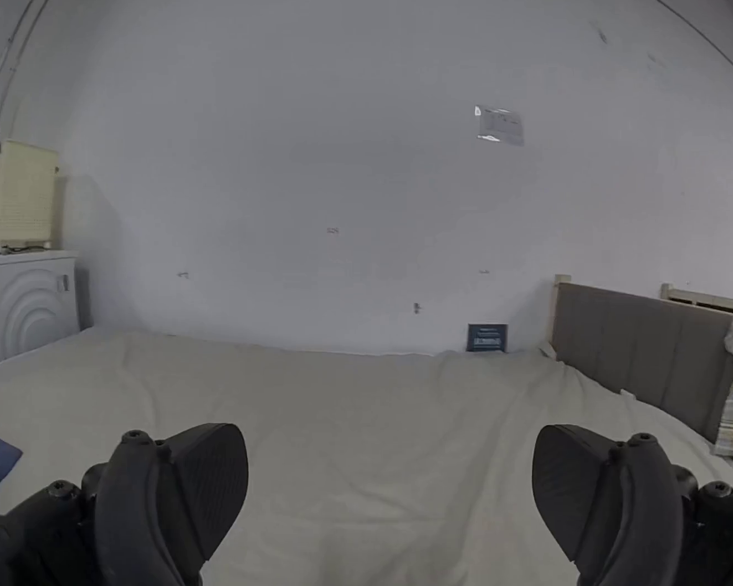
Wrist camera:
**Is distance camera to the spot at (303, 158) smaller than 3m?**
Yes

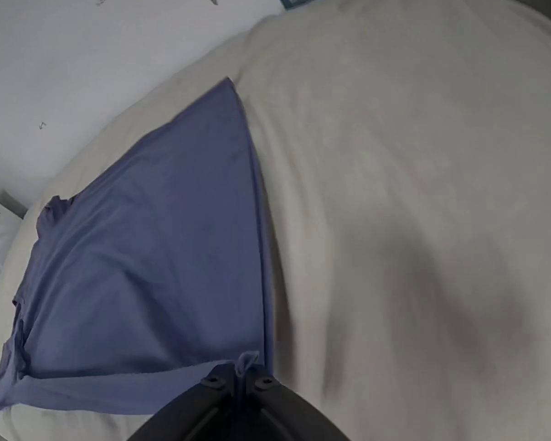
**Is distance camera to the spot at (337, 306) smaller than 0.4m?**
Yes

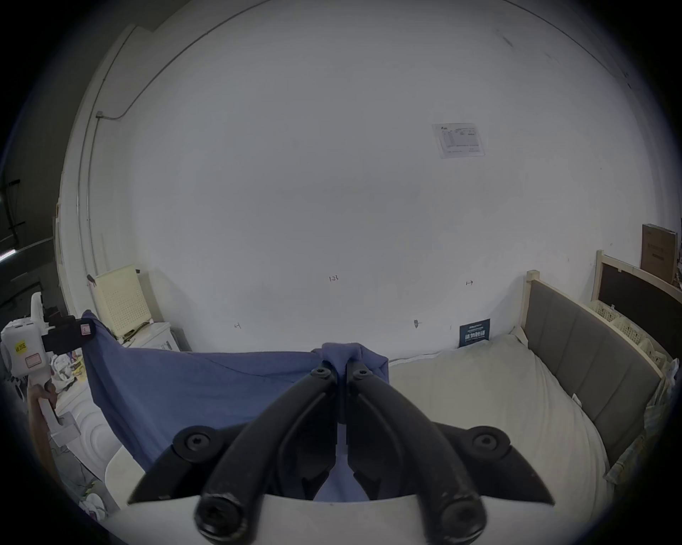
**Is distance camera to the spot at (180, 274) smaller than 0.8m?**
No

